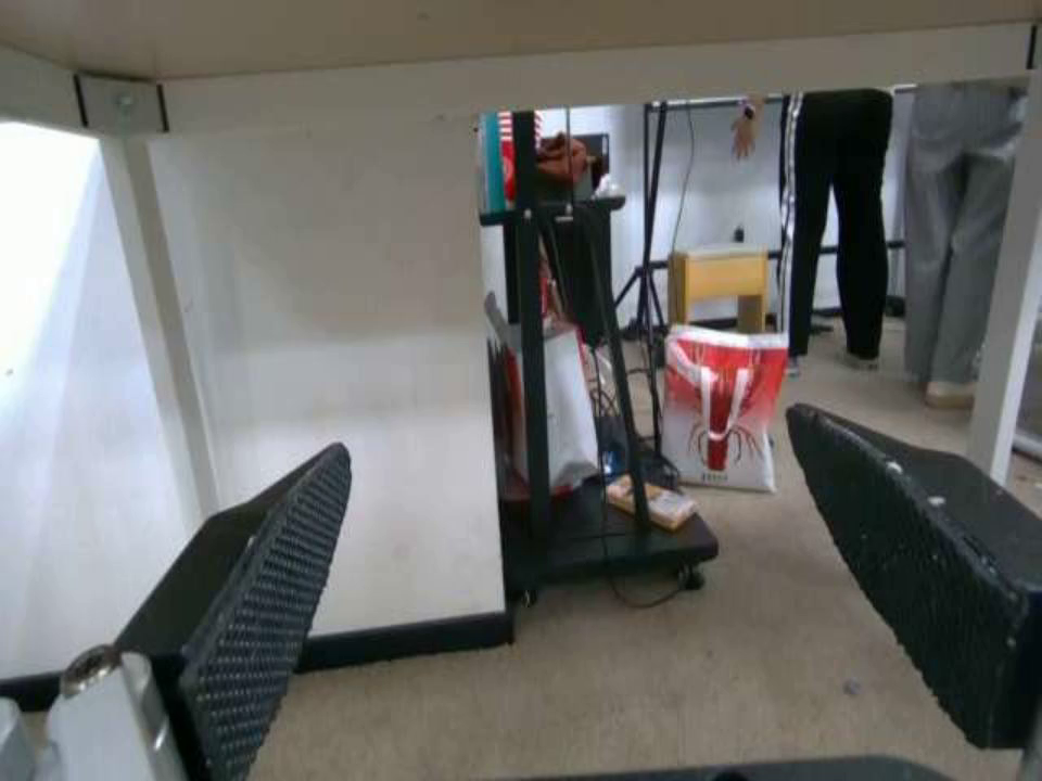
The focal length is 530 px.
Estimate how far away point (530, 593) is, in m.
1.054
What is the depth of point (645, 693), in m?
0.843
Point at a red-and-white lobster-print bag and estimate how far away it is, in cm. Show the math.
Position in the image: (725, 378)
Edges: (665, 404), (773, 412)
Span in the image = √((773 - 665)² + (412 - 404)²) = 108 px
Physical span ≈ 26.3 cm
Distance = focal length × physical span / span in the image = 530 × 26.3 / 108 = 129.1 cm
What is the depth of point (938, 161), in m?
1.759
